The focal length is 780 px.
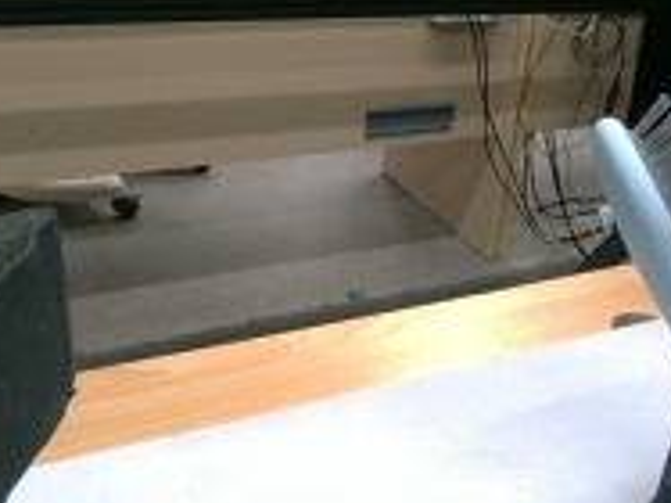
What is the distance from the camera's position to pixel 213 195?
6.910 ft

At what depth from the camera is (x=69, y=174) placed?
55.87 inches

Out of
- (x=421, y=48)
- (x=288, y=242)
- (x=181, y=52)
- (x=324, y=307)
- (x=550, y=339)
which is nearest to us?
(x=550, y=339)

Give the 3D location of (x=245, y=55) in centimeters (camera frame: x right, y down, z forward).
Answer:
(-16.5, -36.1, 141.7)

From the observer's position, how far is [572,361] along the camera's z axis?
0.50 metres

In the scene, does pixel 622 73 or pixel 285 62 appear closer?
pixel 285 62

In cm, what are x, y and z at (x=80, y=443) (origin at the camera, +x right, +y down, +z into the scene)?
(-13.6, 10.2, 43.1)

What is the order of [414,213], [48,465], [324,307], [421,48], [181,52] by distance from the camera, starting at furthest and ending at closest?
[414,213] > [324,307] > [421,48] > [181,52] > [48,465]

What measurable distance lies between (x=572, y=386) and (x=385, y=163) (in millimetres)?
1856

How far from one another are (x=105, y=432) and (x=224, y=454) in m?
0.08

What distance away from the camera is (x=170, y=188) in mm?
2136

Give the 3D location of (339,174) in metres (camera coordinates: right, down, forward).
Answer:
(0.011, -0.229, 2.283)

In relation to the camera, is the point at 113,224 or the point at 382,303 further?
the point at 113,224

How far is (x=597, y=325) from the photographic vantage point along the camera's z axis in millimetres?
564

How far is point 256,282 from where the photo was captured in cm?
174.2

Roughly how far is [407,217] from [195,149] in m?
0.74

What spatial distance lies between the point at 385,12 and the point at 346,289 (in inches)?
28.99

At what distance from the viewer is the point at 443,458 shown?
16.31 inches

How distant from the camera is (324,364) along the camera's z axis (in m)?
0.51

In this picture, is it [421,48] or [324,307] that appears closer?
[421,48]

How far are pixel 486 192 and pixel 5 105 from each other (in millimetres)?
1059

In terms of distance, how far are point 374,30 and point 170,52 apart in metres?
0.39

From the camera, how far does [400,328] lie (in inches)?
21.67
